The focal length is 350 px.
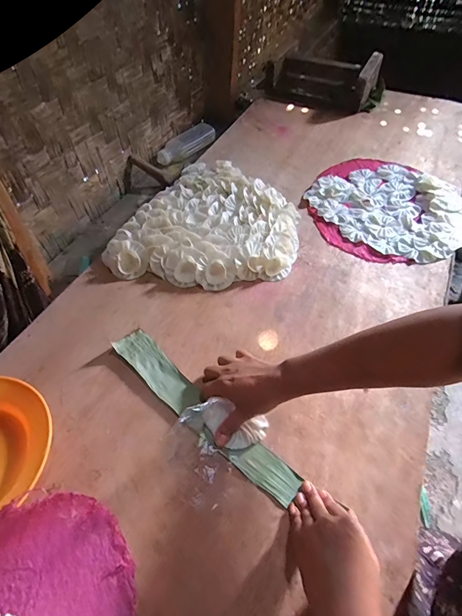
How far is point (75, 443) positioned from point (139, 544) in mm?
160

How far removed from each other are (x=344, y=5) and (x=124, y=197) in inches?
73.57

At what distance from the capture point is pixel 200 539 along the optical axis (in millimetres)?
407

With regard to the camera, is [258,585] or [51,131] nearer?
[258,585]

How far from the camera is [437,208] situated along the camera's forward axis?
0.784m

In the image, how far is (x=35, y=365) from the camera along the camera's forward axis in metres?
0.553

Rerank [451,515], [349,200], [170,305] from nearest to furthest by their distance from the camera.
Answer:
[170,305] < [349,200] < [451,515]

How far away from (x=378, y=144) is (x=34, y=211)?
88.2cm

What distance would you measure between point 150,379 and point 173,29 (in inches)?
36.24

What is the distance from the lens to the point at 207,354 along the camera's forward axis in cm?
57.2

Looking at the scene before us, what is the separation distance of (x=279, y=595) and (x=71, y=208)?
2.728 feet

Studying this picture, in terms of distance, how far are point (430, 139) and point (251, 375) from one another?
0.920 metres

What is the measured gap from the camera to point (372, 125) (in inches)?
40.36

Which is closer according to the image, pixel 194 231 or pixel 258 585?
pixel 258 585

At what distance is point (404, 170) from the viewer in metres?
0.876

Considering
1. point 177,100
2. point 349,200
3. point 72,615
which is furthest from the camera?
point 177,100

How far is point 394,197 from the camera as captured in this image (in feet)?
2.701

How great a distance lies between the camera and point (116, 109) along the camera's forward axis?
844 mm

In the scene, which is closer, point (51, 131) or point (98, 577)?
point (98, 577)

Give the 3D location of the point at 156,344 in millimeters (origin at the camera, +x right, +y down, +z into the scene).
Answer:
(-124, 61, 577)

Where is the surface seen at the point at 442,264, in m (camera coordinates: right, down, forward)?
(0.422, -0.087, 0.691)

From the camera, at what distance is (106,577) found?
1.255 feet

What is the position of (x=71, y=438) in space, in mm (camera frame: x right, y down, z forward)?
(-222, 181, 482)
